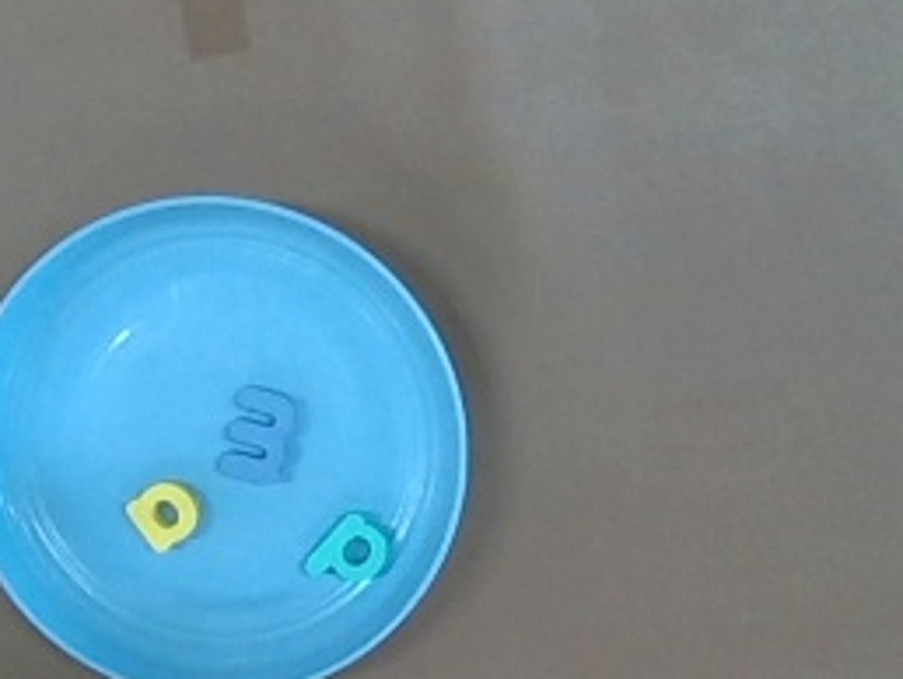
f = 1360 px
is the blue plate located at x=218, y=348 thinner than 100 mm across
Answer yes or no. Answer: No.
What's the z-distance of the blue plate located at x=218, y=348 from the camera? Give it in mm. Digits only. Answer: 539
